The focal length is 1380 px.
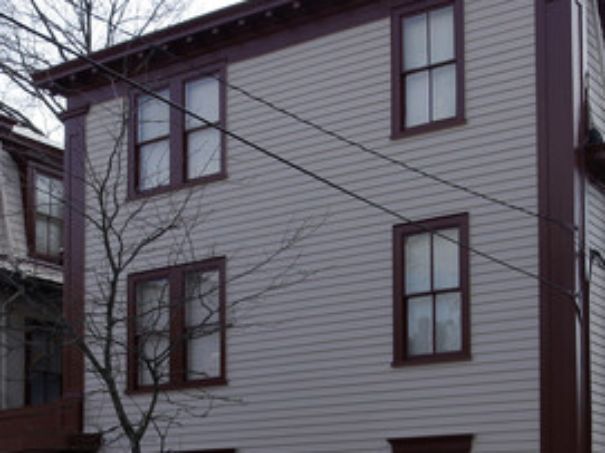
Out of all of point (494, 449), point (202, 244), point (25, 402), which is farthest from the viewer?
point (25, 402)

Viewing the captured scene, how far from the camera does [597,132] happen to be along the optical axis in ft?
58.3

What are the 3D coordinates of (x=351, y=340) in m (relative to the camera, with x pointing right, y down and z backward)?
(0.66, 1.55, -18.78)

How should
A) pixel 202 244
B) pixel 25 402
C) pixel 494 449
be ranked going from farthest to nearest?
pixel 25 402 → pixel 202 244 → pixel 494 449

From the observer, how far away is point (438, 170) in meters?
18.4

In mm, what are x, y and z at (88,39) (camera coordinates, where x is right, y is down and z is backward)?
(-5555, -4854, -35762)

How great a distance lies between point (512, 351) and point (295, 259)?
11.9 feet

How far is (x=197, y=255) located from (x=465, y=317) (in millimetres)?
4671

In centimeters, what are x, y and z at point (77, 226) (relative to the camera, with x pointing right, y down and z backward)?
(-367, 0, -2231)

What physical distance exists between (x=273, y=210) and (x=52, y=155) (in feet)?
24.1

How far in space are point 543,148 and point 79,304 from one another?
8.30 m

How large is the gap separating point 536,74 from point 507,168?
47.9 inches

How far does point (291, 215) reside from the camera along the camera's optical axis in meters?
19.7

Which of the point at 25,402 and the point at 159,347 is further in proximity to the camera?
the point at 25,402

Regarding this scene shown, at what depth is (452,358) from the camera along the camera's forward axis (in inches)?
701

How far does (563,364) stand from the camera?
16957mm

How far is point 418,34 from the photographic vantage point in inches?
744

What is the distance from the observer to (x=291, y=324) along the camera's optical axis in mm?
19442

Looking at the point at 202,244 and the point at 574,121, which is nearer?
the point at 574,121

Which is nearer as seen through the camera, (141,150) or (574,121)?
(574,121)

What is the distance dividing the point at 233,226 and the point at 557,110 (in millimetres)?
5240

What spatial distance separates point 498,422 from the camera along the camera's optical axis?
17286 mm

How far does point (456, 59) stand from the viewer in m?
18.4
